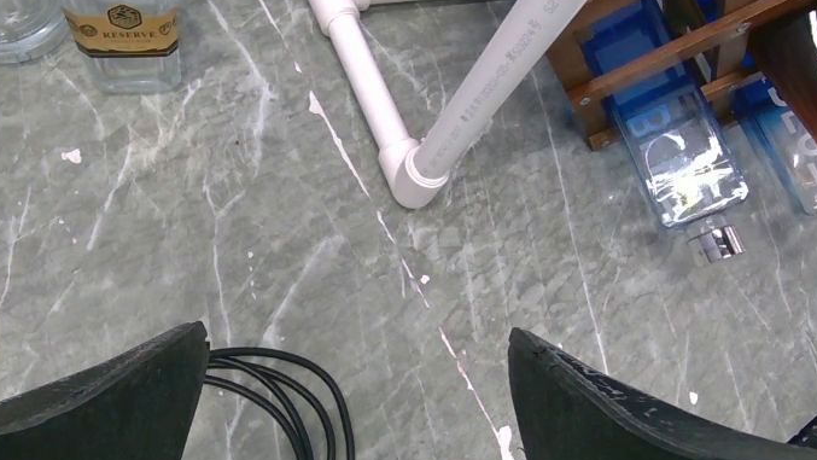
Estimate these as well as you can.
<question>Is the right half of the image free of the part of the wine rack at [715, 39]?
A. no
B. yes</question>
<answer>A</answer>
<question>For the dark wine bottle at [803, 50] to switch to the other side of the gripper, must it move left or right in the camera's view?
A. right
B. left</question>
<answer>B</answer>
